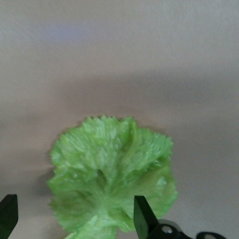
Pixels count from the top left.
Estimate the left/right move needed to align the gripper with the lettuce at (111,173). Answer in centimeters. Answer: 3.0 centimeters to the right
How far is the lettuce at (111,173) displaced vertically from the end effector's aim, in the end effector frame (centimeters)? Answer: 1.5 centimeters up
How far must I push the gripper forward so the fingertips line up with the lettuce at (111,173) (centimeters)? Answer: 2.0 centimeters
